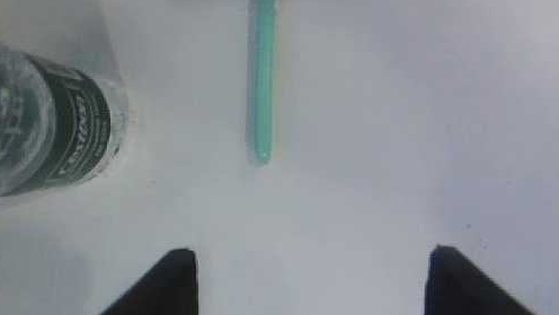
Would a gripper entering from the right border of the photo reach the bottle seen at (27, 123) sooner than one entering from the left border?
No.
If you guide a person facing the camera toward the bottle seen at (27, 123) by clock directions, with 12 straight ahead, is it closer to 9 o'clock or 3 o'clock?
3 o'clock.
